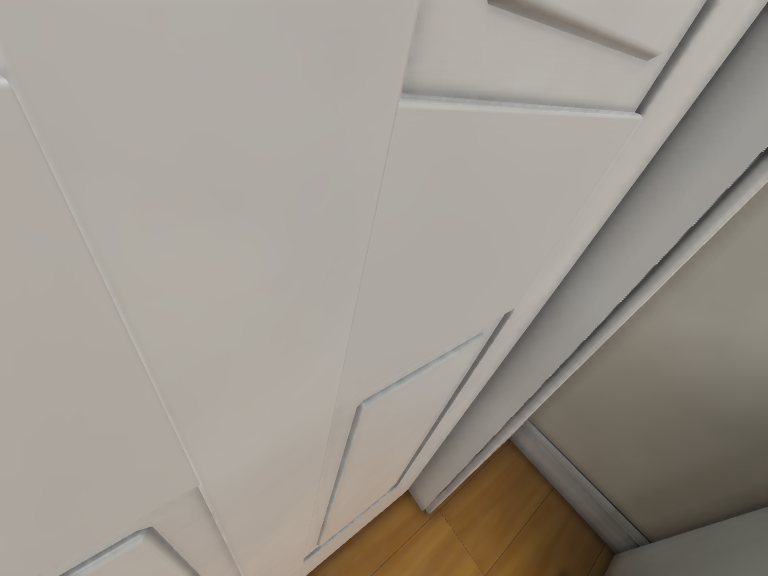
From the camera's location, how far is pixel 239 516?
0.248 m

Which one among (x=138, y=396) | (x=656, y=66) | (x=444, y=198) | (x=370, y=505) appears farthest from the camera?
(x=370, y=505)

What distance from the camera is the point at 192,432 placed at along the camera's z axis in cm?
14.6

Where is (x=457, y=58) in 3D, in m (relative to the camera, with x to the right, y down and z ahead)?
(0.026, -0.081, 0.114)

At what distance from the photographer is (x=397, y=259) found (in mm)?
158

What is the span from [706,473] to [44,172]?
1.100 meters

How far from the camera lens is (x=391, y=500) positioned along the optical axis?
842 millimetres

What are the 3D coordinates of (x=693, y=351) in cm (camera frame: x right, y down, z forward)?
(64.2, 13.2, 67.1)

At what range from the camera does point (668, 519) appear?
801 millimetres

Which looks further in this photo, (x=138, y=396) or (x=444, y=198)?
(x=444, y=198)

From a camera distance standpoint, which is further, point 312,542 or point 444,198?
point 312,542

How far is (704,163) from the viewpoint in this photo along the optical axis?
291 millimetres

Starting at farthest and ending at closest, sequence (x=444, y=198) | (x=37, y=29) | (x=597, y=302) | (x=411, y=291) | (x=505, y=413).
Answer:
(x=505, y=413)
(x=597, y=302)
(x=411, y=291)
(x=444, y=198)
(x=37, y=29)

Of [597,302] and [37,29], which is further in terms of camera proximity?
[597,302]

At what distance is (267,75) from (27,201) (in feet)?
0.184

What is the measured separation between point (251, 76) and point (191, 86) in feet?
0.043

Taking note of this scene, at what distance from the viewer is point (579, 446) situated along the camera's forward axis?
3.076 ft

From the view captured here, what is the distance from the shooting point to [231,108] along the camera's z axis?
0.076 metres

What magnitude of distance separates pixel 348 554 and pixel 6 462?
3.043ft

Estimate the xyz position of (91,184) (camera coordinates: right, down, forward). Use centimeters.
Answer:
(-6.3, -2.2, 6.9)

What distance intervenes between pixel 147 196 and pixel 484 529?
112.9cm

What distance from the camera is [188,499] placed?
197 mm

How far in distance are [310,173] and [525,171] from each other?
13.3 centimetres
